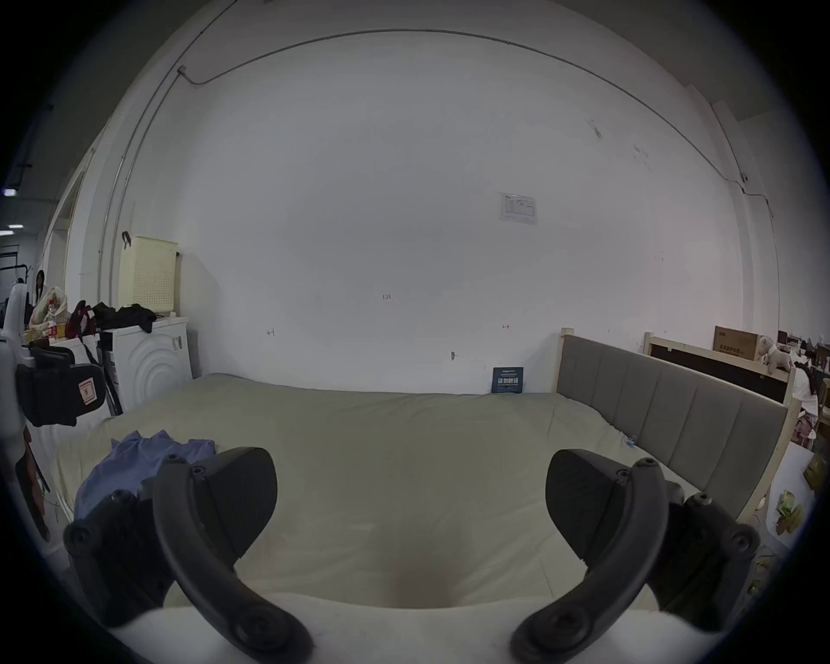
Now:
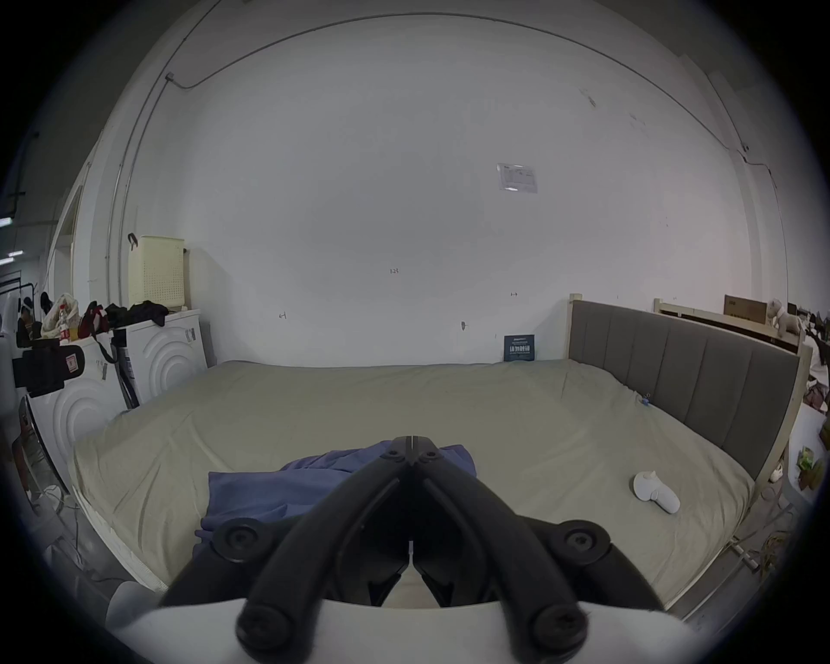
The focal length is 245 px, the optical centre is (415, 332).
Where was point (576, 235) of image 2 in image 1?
[571, 268]
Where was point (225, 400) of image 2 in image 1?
[207, 418]
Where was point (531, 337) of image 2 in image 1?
[520, 370]
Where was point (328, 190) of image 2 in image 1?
[325, 207]
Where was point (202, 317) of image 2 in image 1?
[190, 325]
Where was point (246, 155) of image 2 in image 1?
[245, 162]
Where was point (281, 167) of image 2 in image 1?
[280, 179]
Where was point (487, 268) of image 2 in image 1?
[480, 299]
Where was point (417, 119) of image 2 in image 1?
[421, 141]
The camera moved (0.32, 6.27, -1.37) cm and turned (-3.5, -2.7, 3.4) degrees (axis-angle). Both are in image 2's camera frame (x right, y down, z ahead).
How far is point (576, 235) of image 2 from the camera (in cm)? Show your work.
Match in image 1: (571, 268)
Lens distortion: too large to triangulate
Depth ≈ 111.2 cm
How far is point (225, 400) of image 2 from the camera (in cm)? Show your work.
Match in image 1: (207, 418)
Lens distortion: too large to triangulate
Depth ≈ 74.1 cm
